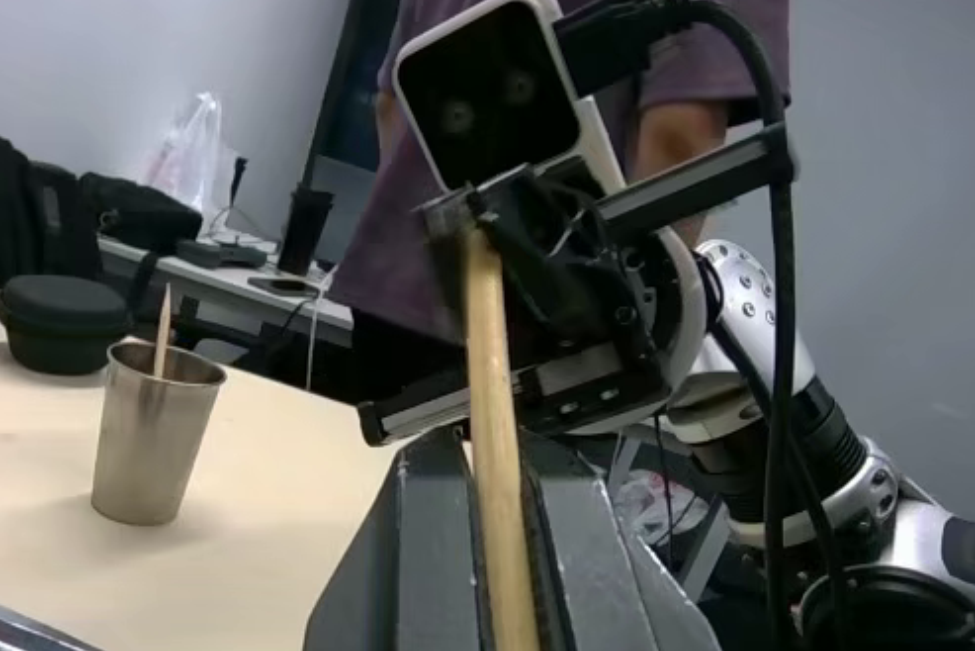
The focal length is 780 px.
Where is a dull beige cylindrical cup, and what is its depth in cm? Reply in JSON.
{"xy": [153, 416], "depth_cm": 40.7}
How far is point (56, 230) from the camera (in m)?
1.115
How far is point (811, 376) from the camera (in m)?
0.307
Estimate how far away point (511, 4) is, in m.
0.201
